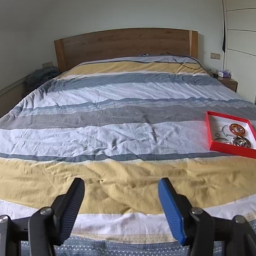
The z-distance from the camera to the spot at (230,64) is 1.69 m.
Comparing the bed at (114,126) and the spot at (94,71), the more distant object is the spot at (94,71).
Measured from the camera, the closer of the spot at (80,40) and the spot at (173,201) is the spot at (173,201).
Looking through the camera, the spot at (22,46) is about 1.53 m away.
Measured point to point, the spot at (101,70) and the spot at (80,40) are 0.67 m apart.
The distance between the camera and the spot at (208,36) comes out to 1.68 m.
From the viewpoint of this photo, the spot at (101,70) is 1.48 m away.
